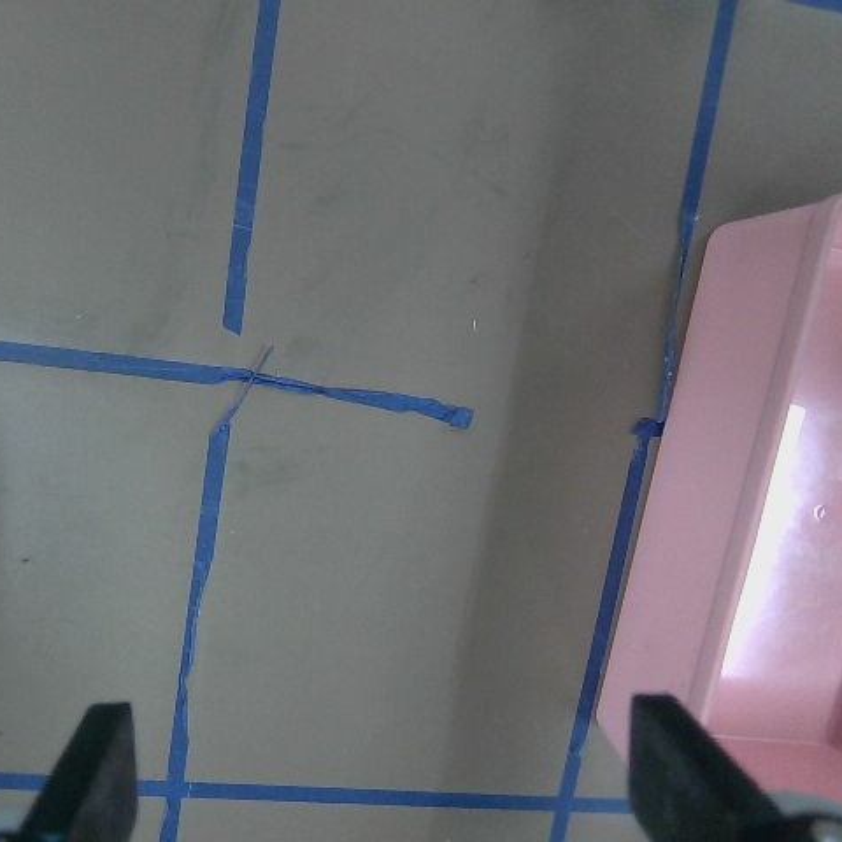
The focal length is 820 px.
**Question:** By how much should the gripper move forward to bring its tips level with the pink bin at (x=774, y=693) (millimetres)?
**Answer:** 328 millimetres

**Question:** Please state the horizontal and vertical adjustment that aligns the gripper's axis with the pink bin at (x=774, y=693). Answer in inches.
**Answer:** right: 10.5 inches, then down: 5.6 inches

